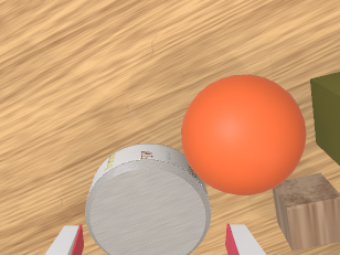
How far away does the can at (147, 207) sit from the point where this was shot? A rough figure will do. Approx. 236 millimeters.
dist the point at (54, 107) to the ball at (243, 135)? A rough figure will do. Approx. 132 millimeters.
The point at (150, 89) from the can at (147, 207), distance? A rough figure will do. Approx. 78 millimeters.
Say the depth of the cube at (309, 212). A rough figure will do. Approx. 241 millimeters.
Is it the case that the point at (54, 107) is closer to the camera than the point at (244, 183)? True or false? False.
